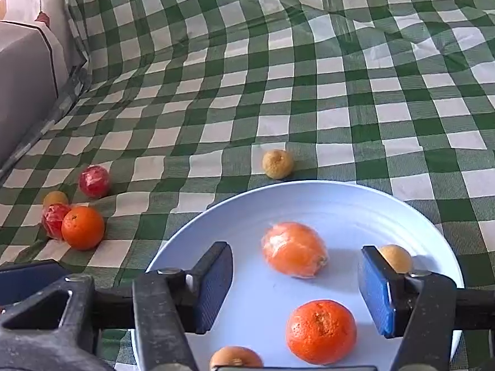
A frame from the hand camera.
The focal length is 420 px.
Would turning the camera right swing it away from or toward the pale blue plate seen at (434, 234)? Return JSON.
Answer:
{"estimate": "toward"}
Scanning this image left to right, as in English, would you reach the pale blue plate seen at (434, 234) after or before the centre? Return JSON.
Answer:
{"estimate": "after"}
